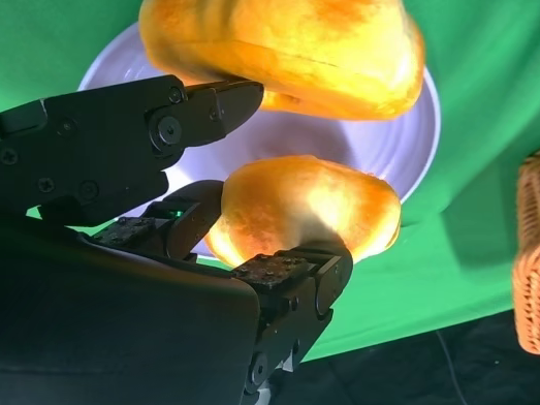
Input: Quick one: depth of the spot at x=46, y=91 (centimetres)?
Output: 20 centimetres
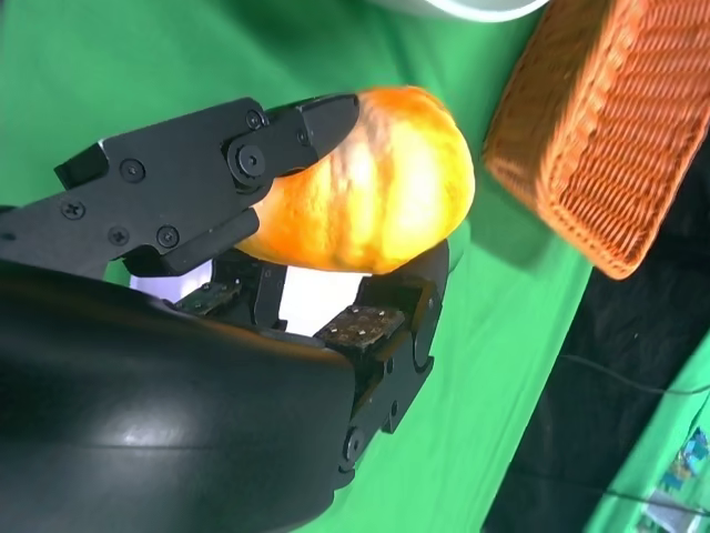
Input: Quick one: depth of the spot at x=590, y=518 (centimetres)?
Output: 65 centimetres
